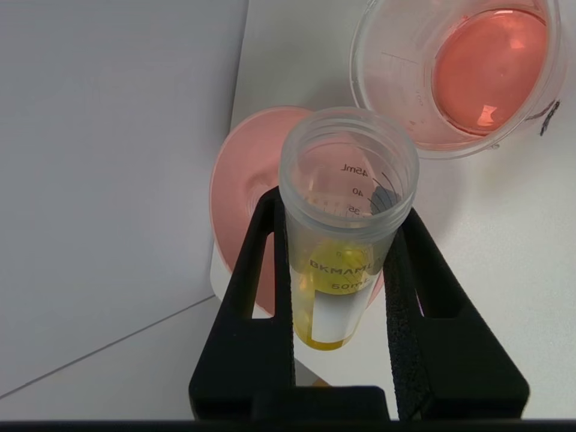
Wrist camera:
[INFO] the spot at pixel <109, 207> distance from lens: 31.0 centimetres
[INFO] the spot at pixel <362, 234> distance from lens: 9.5 centimetres
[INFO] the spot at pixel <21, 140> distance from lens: 24.3 centimetres
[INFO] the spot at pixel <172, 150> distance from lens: 33.4 centimetres
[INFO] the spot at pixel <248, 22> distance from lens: 33.1 centimetres
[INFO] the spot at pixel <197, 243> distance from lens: 40.9 centimetres
